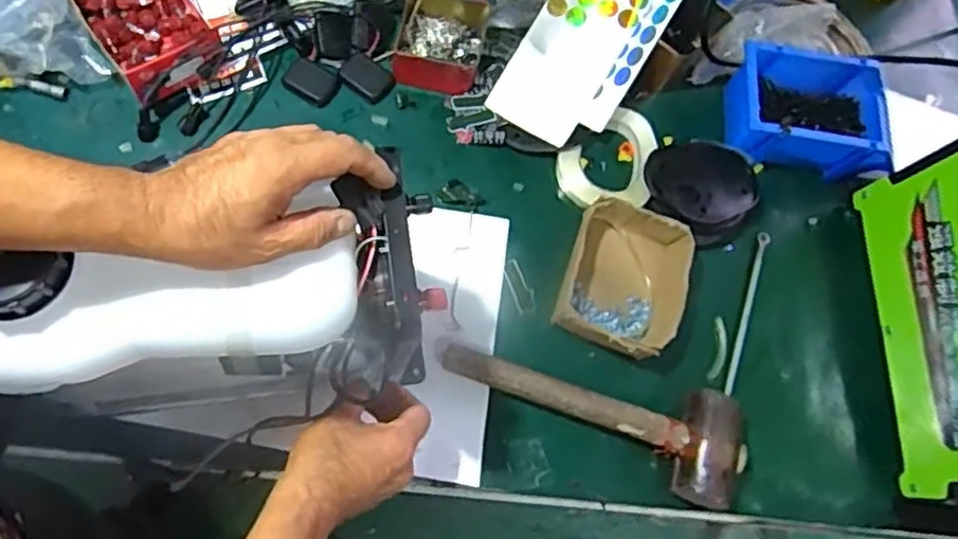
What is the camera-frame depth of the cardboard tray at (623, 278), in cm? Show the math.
Edges: (646, 209), (604, 348)
Physical size parallel to the image plane ≈ 14.6 cm
Apparent size = √((646 - 604)² + (348 - 209)²) = 145 px
Focal length ≈ 690 px
Distance = focal length · physical size / apparent size = 690 · 14.6 / 145 = 69.5 cm
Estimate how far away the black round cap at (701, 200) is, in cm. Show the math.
Edges: (646, 186), (759, 187)
Physical size parallel to the image plane ≈ 12.1 cm
Apparent size = √((759 - 646)² + (187 - 186)²) = 113 px
Distance = focal length · physical size / apparent size = 690 · 12.1 / 113 = 73.9 cm
